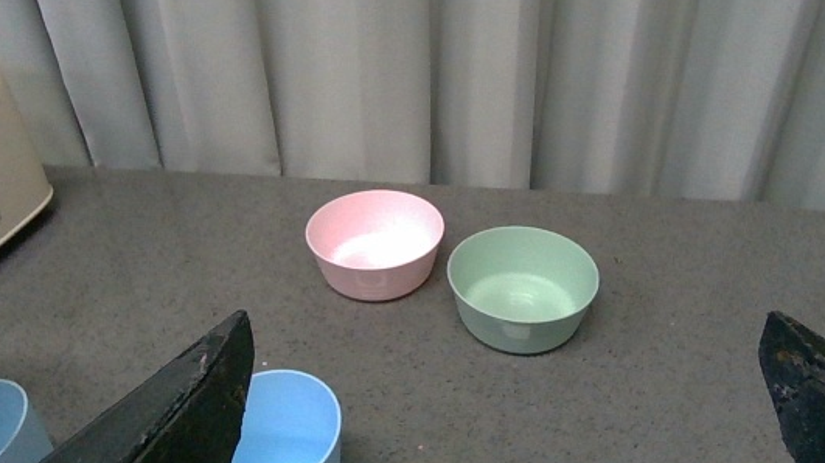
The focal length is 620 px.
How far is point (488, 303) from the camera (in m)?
0.52
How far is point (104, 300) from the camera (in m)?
0.52
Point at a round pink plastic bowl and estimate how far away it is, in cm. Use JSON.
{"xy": [372, 240], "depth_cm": 59.2}
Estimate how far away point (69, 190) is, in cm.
67.5
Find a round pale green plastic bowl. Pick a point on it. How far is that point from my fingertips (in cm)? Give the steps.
Where the fingertips would meet: pixel (492, 328), depth: about 10.0 cm
Round pale green plastic bowl: pixel (524, 283), depth: about 53.6 cm
Ahead = object depth - fingertip depth = 53.6 - 10.0 = 43.6 cm
Right of the fingertips: about 6.2 cm
Down from the fingertips: about 5.9 cm
Distance = sqrt(ahead^2 + right^2 + down^2) = sqrt(43.6^2 + 6.2^2 + 5.9^2) = 44.4 cm
